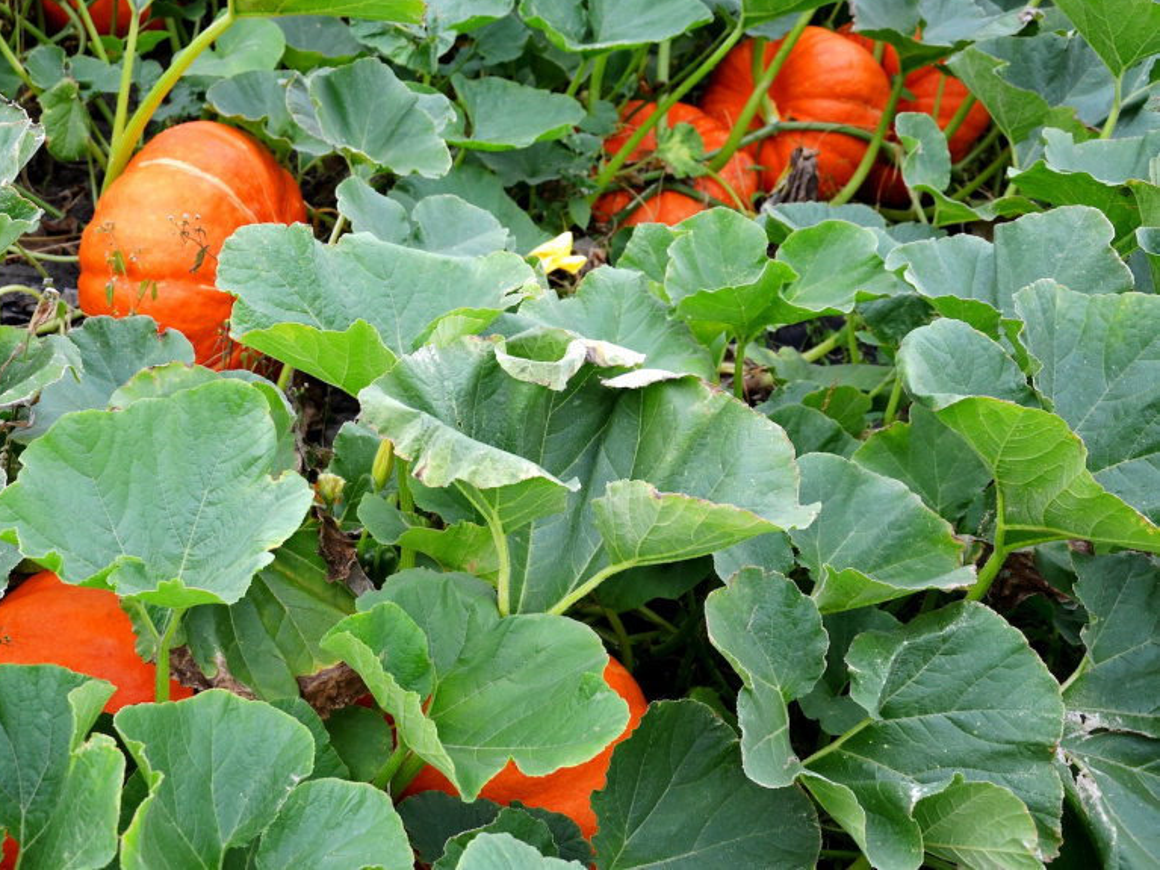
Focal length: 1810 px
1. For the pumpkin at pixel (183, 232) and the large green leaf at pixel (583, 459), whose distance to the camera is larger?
the pumpkin
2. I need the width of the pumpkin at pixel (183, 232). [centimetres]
27.9 cm
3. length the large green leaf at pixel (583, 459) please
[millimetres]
398 mm
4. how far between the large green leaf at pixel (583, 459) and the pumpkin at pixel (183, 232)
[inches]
30.0 in
